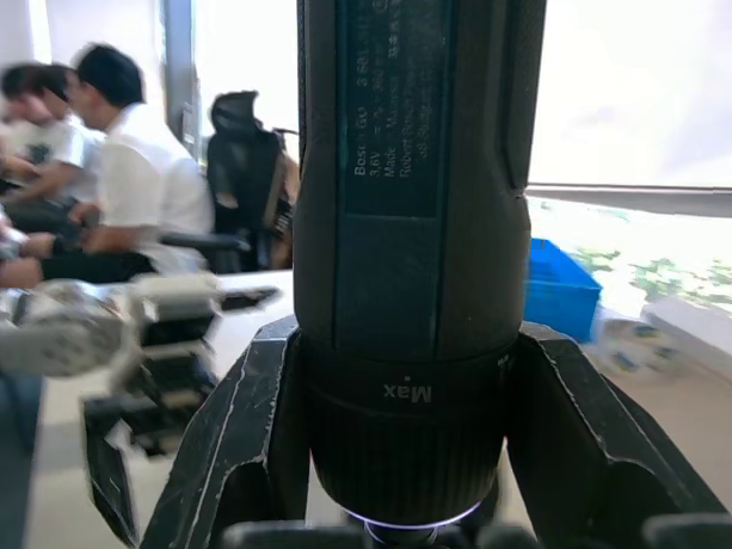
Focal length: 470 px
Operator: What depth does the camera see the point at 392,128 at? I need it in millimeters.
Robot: 62
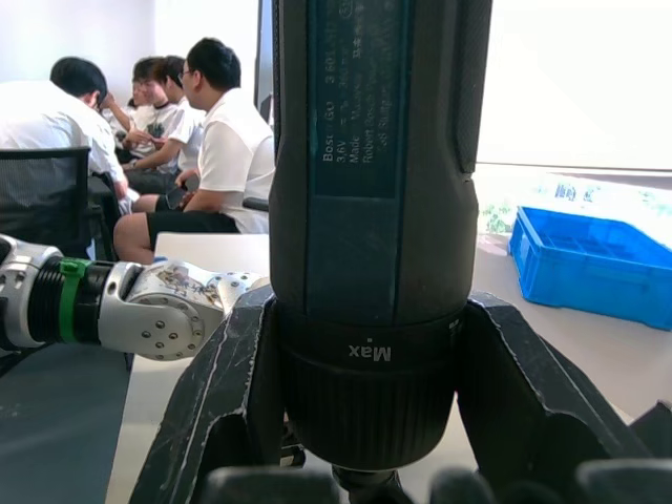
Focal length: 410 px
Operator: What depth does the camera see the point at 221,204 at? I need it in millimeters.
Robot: 1395
